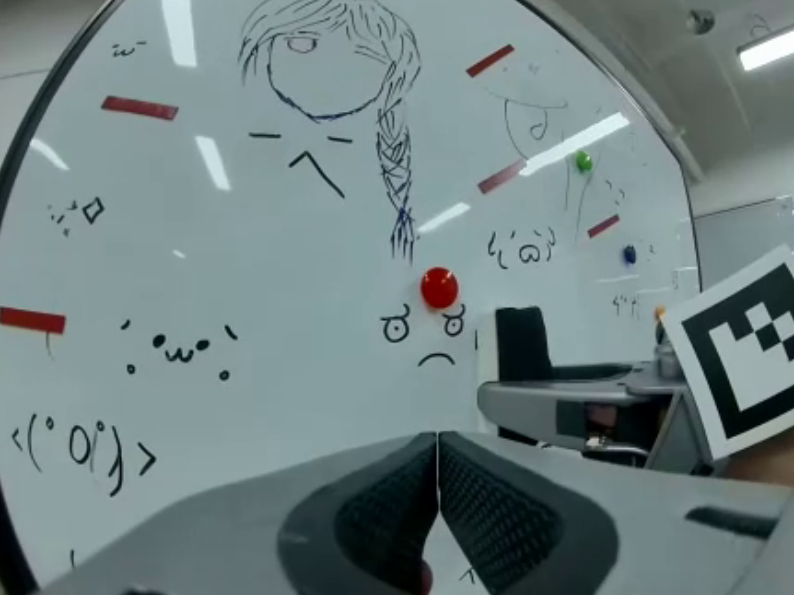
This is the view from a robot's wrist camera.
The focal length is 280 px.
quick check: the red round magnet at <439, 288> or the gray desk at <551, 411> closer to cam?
gray desk

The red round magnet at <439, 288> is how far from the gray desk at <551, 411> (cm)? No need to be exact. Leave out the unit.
11

